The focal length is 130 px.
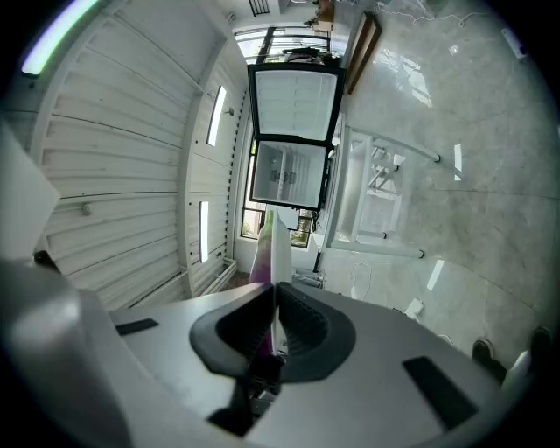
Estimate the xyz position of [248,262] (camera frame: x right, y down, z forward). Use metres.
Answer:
(-0.996, 1.299, 4.086)

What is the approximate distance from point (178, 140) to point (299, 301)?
2.610m

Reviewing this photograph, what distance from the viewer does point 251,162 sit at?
3.758 metres

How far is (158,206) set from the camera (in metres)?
1.554

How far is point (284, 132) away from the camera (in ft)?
2.215

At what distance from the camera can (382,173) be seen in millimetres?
1260

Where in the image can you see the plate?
[277, 253]

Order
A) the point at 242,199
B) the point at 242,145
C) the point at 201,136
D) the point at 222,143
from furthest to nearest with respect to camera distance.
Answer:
1. the point at 242,199
2. the point at 242,145
3. the point at 222,143
4. the point at 201,136

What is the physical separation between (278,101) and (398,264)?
1.482m

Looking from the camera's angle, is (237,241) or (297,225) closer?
(297,225)

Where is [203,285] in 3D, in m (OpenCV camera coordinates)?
(-1.922, 1.608, 2.915)

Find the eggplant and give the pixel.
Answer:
[256,262]

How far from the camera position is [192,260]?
250.6cm

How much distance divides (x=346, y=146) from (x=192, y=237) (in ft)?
9.496

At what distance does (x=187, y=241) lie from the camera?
6.818 feet

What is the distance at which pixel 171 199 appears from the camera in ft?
5.868

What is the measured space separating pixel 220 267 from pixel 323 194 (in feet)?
12.952

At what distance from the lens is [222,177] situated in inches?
125.64

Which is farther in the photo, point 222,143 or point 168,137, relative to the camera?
point 222,143
